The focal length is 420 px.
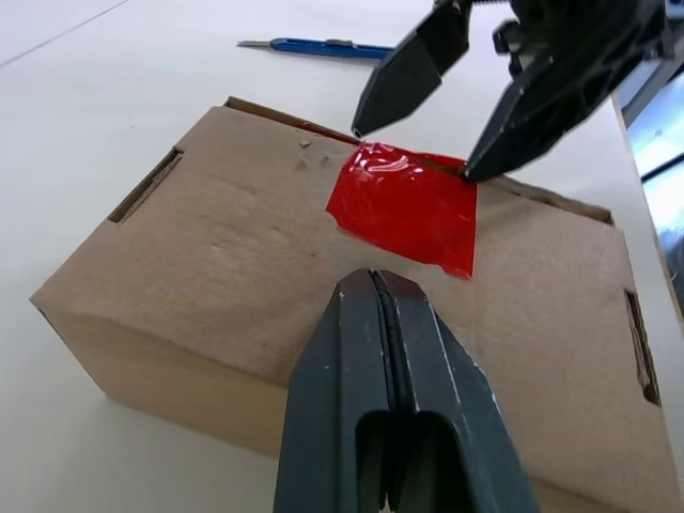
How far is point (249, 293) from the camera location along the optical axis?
97mm

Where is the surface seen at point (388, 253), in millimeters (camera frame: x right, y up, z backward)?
(12, 1, -109)

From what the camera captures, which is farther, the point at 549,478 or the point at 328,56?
the point at 328,56

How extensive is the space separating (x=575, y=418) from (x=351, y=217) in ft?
0.224

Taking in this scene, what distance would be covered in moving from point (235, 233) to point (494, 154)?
0.082 metres

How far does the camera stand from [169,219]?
107 mm

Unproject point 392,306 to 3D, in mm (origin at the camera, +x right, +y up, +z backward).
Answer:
(10, -10, -85)

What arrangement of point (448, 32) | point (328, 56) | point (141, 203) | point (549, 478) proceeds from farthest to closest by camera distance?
point (328, 56), point (448, 32), point (141, 203), point (549, 478)

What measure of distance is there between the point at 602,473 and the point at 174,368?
88 mm

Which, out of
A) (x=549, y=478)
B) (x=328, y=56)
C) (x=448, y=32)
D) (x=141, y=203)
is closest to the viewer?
(x=549, y=478)

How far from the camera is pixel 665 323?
17.2 cm

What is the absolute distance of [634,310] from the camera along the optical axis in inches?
4.12

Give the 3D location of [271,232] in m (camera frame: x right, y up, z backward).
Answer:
(-0.018, 0.007, -0.110)

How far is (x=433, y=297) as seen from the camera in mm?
101

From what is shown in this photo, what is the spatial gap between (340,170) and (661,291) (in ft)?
0.517

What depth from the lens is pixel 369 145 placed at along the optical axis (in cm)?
12.8

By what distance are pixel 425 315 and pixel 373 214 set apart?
0.041 meters

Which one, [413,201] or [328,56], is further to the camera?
[328,56]

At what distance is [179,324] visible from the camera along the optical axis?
8.7 centimetres

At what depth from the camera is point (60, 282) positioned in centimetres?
9.0

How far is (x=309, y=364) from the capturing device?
0.222 ft

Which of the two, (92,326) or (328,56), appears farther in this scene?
(328,56)
